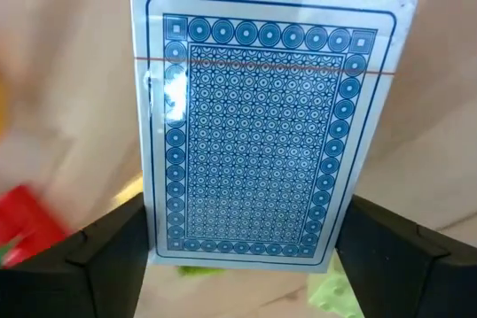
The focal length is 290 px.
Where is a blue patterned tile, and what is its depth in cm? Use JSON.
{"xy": [256, 133], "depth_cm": 7.8}
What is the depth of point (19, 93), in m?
0.18
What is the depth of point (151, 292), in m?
0.25
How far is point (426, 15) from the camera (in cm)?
10.6
